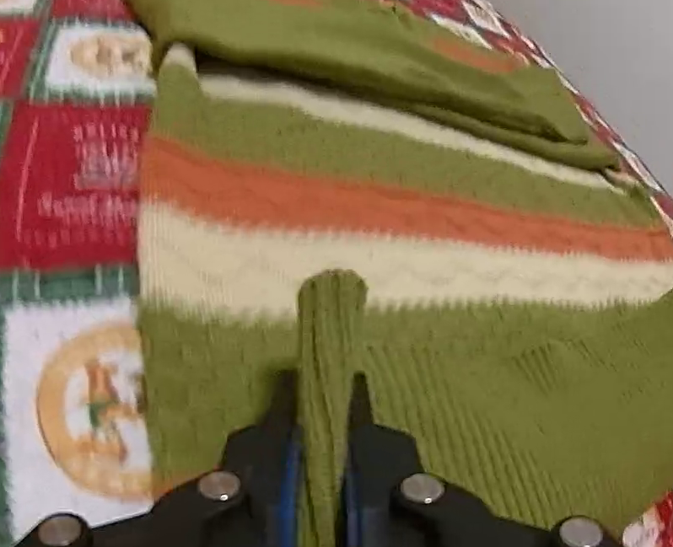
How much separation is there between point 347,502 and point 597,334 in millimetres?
191

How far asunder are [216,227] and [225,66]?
4.77 inches

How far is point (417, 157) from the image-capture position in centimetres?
27.2

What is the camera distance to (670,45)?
119.5 centimetres

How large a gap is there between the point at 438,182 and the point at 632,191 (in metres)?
0.250

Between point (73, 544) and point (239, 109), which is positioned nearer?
point (73, 544)

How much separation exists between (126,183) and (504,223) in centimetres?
18.9

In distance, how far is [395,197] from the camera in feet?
0.775

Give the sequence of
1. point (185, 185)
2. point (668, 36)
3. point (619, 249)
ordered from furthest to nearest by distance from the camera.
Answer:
point (668, 36) > point (619, 249) > point (185, 185)

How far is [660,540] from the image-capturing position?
7.23 inches

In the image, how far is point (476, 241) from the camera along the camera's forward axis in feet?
0.789

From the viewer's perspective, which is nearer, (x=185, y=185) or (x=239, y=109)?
(x=185, y=185)

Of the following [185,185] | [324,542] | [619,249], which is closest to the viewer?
[324,542]

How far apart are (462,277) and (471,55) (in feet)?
1.127

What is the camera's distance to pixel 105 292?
146 millimetres

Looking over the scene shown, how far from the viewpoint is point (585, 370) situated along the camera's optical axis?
0.659 feet

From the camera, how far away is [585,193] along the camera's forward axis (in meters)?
0.354

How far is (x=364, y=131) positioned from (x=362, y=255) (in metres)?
0.096

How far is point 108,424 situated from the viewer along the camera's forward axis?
0.404 feet

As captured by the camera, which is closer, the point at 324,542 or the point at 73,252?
the point at 324,542

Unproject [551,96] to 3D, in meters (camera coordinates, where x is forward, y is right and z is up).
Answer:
(0.438, 0.204, 0.165)

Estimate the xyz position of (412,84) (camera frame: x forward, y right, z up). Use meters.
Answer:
(0.300, 0.047, 0.115)

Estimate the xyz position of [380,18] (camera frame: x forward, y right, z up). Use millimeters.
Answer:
(433, 42, 234)
